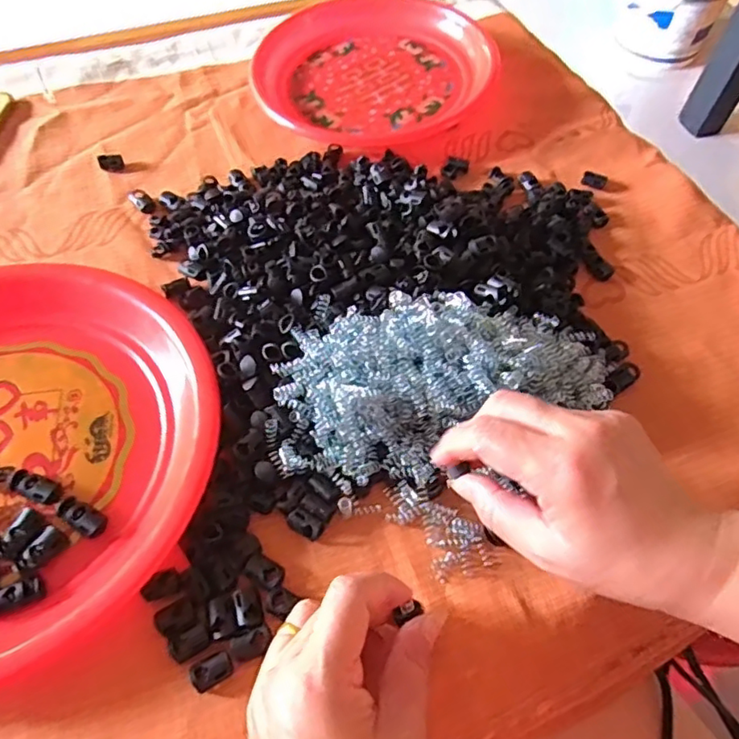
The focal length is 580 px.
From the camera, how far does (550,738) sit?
1.033ft

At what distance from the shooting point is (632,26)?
143.7 centimetres

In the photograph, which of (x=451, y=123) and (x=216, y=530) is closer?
(x=216, y=530)

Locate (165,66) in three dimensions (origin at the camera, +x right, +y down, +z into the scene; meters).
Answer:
(-0.205, -0.304, 0.576)

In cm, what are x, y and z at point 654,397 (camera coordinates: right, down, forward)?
(18.8, 1.8, 38.3)

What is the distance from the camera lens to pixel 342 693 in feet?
0.768

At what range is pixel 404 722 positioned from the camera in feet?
0.804

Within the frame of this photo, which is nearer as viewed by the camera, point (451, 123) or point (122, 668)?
point (122, 668)

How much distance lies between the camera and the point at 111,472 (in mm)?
345

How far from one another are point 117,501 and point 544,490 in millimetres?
238

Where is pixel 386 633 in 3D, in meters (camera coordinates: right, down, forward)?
(0.008, 0.133, 0.293)

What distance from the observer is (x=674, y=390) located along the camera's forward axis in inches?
15.26

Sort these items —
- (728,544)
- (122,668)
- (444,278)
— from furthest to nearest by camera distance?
(444,278) > (122,668) > (728,544)

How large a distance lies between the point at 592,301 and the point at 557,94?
0.834ft

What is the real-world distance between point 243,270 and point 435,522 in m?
0.209

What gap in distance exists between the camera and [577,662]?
31.5 cm

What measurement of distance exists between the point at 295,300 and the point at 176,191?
0.175 m

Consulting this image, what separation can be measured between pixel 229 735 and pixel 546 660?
0.539 feet

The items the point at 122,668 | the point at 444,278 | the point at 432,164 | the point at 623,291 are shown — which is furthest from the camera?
the point at 432,164

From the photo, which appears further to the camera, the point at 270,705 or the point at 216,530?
the point at 216,530

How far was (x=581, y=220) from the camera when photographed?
0.462m

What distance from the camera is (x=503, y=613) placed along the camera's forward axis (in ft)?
1.022

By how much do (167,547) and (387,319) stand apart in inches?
6.85
